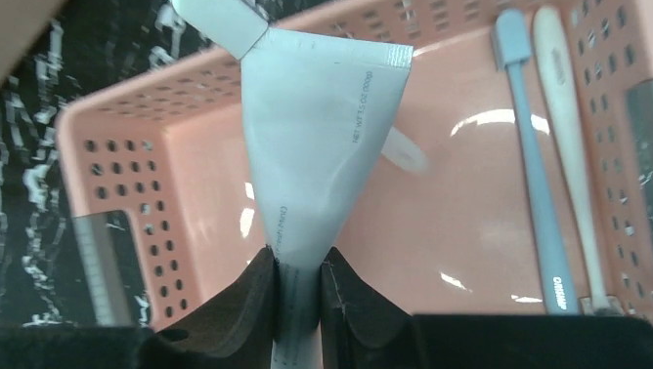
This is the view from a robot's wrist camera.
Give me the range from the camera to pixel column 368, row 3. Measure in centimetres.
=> approx. 18.5 centimetres
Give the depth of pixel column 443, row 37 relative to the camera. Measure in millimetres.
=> approx. 246 millimetres
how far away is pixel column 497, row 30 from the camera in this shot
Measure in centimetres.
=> approx. 22.4 centimetres
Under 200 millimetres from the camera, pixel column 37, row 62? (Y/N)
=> N
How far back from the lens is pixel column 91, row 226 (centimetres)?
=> approx. 24.4 centimetres
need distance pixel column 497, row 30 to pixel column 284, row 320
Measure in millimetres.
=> approx. 184 millimetres
